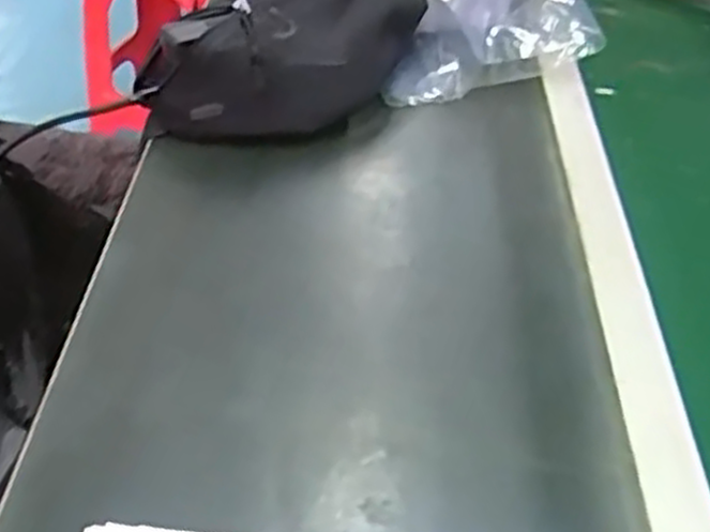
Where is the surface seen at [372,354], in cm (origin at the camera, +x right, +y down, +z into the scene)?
(1.0, 5.3, 49.6)

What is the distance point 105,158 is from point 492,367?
20.87 inches

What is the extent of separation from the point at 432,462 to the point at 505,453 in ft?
0.13

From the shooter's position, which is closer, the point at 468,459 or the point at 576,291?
the point at 468,459

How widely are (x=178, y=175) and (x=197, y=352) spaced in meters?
0.18

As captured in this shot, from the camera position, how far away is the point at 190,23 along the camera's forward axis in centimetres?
62.0

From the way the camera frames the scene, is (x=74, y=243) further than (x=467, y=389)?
Yes

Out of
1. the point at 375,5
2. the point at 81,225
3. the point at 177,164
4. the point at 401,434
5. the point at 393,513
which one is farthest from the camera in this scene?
the point at 81,225

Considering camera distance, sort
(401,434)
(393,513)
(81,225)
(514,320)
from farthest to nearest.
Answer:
(81,225) → (514,320) → (401,434) → (393,513)

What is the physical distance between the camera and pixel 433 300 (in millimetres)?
515

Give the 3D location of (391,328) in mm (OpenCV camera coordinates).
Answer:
(22, 38, 510)

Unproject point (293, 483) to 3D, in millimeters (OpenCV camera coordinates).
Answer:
(-30, 107, 411)

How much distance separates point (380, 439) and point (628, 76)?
1.542ft

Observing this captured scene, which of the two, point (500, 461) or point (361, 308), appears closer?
point (500, 461)

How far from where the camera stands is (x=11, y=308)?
36.73 inches

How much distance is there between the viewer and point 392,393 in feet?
1.54

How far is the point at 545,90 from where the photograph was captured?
0.72 meters

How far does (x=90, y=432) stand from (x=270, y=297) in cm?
15.2

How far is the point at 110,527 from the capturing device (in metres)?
0.39

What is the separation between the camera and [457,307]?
1.662 feet

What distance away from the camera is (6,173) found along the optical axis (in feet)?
2.90

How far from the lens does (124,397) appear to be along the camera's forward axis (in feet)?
1.51

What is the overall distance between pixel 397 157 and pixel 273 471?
28.3cm
